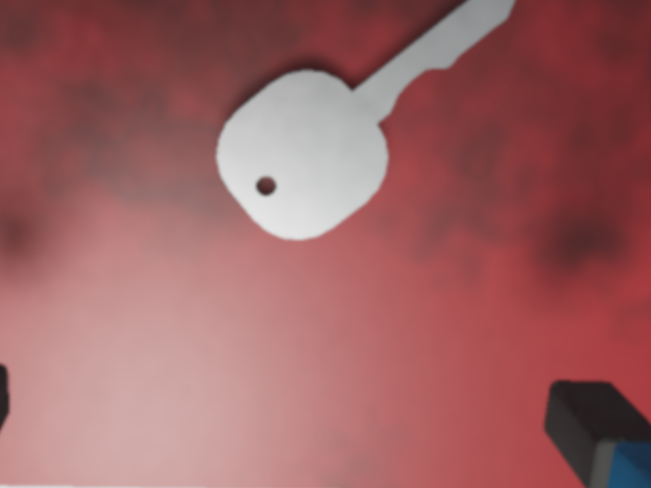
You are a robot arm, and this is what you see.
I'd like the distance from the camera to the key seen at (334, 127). roughly 15.9 cm
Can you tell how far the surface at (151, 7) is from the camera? roughly 15.2 cm
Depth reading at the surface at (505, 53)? roughly 16.2 cm
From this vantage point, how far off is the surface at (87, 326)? roughly 16.8 cm
